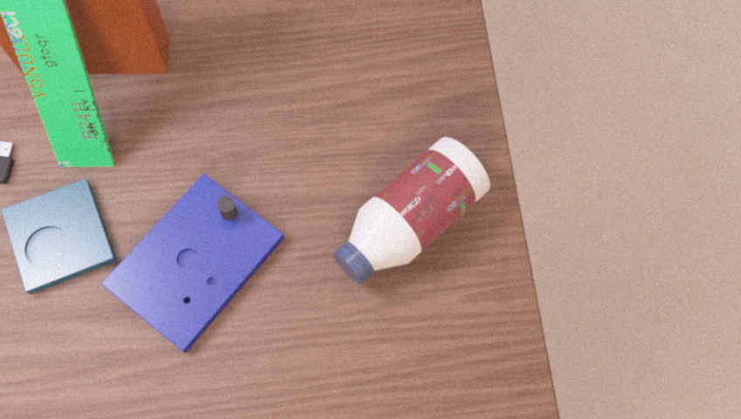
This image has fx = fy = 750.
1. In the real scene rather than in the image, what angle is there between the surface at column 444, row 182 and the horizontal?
About 11°
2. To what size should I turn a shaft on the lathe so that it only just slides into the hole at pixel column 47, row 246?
About 3 centimetres
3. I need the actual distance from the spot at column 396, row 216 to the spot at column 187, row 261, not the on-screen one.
About 16 centimetres
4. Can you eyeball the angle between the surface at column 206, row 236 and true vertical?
About 90°
